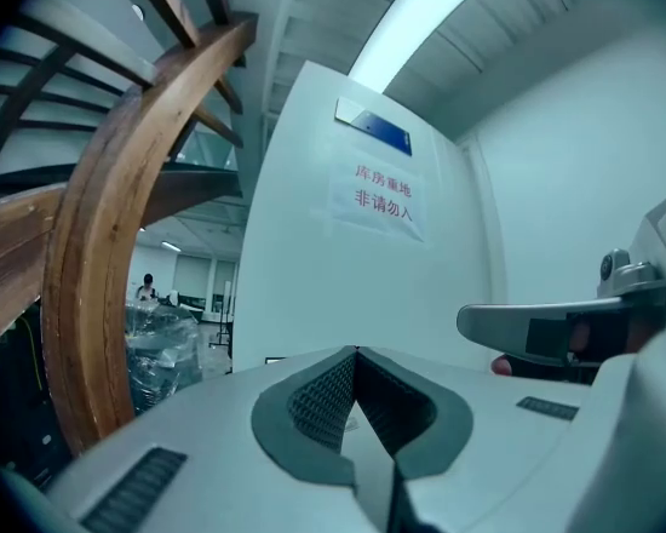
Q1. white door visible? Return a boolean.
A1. True

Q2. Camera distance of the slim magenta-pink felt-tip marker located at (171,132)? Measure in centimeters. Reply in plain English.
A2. I can't answer that: there isn't a slim magenta-pink felt-tip marker in the photo.

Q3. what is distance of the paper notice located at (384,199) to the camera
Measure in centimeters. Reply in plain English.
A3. The distance from the camera to the paper notice located at (384,199) is 43.5 cm.

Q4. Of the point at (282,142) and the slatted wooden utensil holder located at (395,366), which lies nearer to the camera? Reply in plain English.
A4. I don't see any slatted wooden utensil holder in this image.

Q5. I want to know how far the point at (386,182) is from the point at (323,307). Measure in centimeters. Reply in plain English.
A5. From the point at (386,182) to the point at (323,307) it is 35.7 cm.

